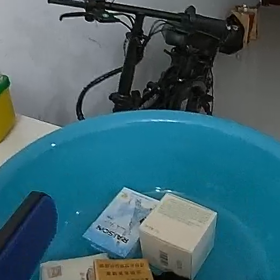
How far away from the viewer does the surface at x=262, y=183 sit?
0.338m
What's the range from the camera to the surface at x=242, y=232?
0.350m
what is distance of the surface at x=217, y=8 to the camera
2.420m
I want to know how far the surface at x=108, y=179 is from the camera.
0.406m
